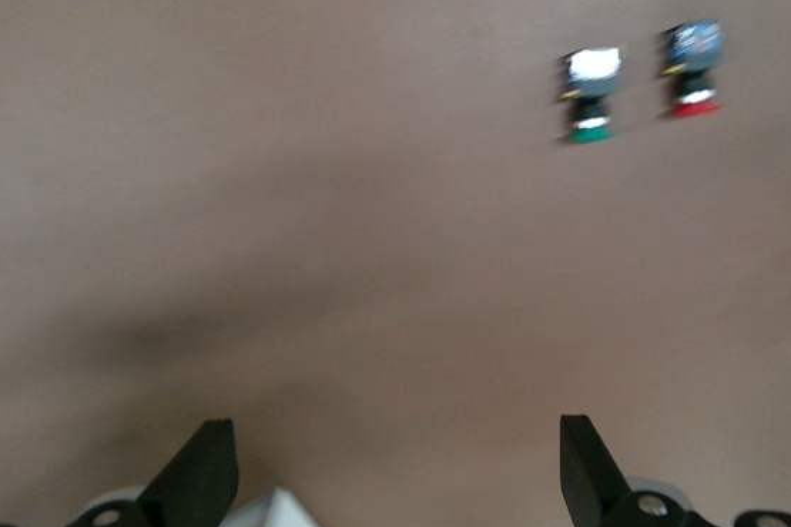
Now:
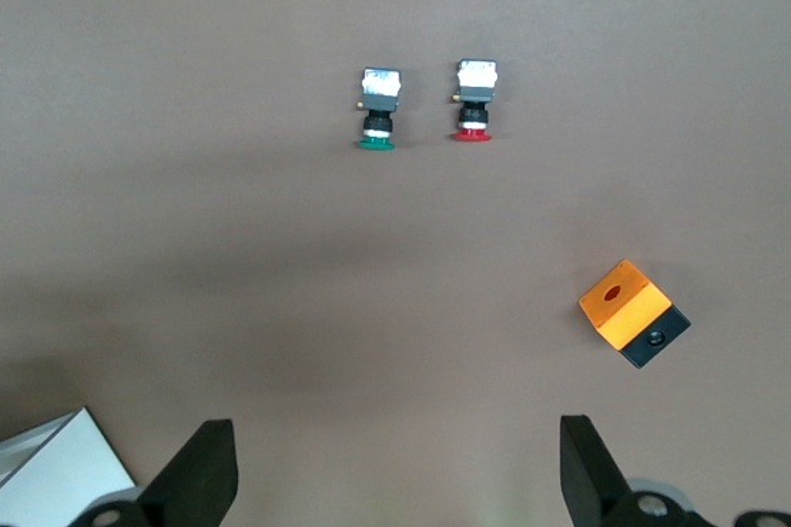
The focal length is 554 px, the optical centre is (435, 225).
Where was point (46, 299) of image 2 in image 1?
[232, 372]
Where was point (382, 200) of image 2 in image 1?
[595, 197]
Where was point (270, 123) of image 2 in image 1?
[466, 132]
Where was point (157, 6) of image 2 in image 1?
[331, 22]
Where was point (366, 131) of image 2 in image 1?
[577, 123]
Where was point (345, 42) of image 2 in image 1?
[541, 28]
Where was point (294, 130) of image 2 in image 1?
[493, 135]
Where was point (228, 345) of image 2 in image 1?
[438, 388]
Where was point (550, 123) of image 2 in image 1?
[770, 81]
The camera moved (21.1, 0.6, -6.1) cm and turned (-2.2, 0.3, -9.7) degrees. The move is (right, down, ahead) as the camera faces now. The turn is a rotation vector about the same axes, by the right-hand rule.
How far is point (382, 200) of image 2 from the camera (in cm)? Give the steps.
Same point in image 1: (595, 197)
Lens distortion: small
Corrected for the turn = (595, 197) rotated by (2.2, -0.3, 9.7) degrees = (596, 203)
Parallax in x = 596 − 382 = 214 px
Pixels from centre = 596 − 435 = 161 px
Depth = (focal length × move right − pixels from centre × move ahead) ÷ parallax = (554 × 21.1 − 161 × (-6.1)) ÷ 214 = (11689.4 − (-982.1)) ÷ 214 = 12671.5 ÷ 214 = 59.2 cm
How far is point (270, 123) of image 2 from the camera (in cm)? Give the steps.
Same point in image 1: (466, 132)
Lens distortion: small
Corrected for the turn = (466, 132) rotated by (2.2, -0.3, 9.7) degrees = (480, 116)
Parallax in x = 480 − 270 = 210 px
Pixels from centre = 480 − 435 = 45 px
Depth = (focal length × move right − pixels from centre × move ahead) ÷ parallax = (554 × 21.1 − 45 × (-6.1)) ÷ 210 = (11689.4 − (-274.5)) ÷ 210 = 11963.9 ÷ 210 = 57.0 cm
